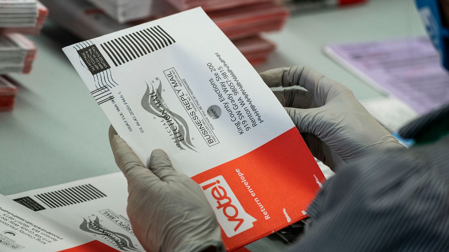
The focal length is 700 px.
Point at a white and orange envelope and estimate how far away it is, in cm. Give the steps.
Location: (203, 119)
Endpoints: (113, 33), (304, 215)
Apparent size = √((304 − 113)² + (215 − 33)²) = 264 px
Actual size ≈ 24.3 cm
Distance = focal length × actual size / apparent size = 700 × 24.3 / 264 = 64.4 cm
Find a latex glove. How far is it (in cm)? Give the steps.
Location: (328, 116)
Endpoints: (268, 70), (377, 151)
Apparent size = √((377 − 268)² + (151 − 70)²) = 136 px
Actual size ≈ 13.5 cm
Distance = focal length × actual size / apparent size = 700 × 13.5 / 136 = 69.5 cm
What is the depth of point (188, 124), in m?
0.644
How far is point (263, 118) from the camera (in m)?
0.661
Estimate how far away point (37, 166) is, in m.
0.771
